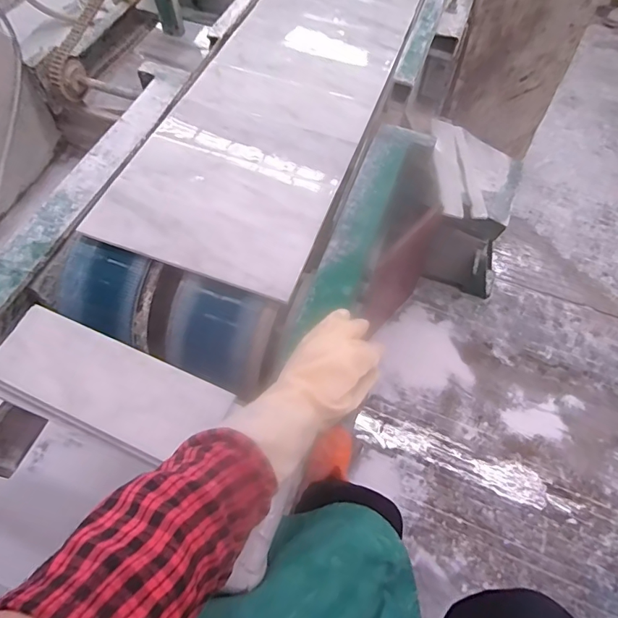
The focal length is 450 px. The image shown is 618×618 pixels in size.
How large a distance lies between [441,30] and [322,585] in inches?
42.12

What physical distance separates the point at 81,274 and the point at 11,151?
1.107 meters

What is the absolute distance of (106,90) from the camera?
145.1 centimetres

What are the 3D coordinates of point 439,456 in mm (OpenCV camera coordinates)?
(349, 394, 1209)

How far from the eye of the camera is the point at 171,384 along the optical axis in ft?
1.848

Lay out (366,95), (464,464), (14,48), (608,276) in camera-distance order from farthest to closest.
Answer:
(608,276)
(14,48)
(464,464)
(366,95)

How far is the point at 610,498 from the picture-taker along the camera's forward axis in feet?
3.809

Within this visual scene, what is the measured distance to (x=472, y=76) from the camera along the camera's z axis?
47.76 inches

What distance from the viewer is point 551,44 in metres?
1.314

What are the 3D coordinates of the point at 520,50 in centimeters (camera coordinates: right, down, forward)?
(60.0, -73.3, 125.7)

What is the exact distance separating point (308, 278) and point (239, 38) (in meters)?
0.514

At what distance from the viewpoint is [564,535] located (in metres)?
1.121

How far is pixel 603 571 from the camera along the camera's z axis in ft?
3.555

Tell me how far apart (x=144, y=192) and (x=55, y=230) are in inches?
5.67

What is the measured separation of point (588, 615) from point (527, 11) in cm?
148.4

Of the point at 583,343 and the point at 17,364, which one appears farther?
the point at 583,343

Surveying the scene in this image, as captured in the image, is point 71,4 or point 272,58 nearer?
point 272,58

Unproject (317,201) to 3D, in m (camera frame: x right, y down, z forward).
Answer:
(0.013, -0.157, 0.659)

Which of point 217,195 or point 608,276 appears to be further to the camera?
point 608,276

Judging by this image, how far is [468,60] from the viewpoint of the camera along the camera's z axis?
1165 mm

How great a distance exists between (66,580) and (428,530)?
1068 mm

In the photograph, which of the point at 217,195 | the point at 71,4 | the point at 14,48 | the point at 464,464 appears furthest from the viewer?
the point at 71,4

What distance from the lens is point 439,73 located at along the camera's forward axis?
1.185 meters
